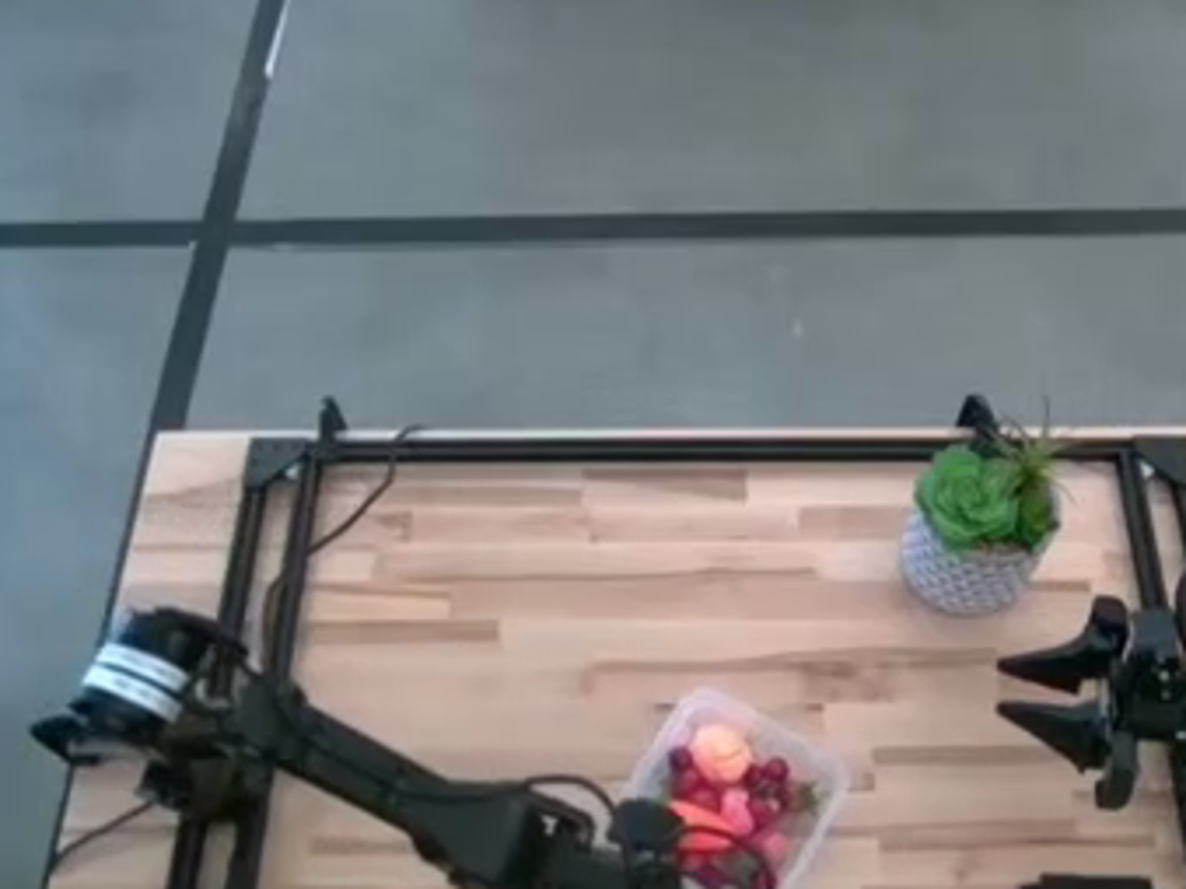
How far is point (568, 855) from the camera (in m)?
0.790
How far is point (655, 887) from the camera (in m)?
0.787
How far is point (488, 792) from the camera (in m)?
0.764
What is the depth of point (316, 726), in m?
0.694
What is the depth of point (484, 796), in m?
0.762
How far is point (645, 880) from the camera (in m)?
0.779
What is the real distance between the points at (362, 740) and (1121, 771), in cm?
51.8
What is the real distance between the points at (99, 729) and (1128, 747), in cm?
67.6
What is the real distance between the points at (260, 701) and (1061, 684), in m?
0.604
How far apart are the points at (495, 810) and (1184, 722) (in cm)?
50.9
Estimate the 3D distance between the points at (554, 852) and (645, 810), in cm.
15.6
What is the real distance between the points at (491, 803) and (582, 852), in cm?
8.2
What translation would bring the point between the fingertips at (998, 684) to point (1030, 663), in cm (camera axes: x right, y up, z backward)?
2.8, 1.6, -1.0
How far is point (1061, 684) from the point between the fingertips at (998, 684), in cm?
6.2
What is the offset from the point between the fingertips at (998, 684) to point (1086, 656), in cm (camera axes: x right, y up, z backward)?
6.9, 2.2, -0.1
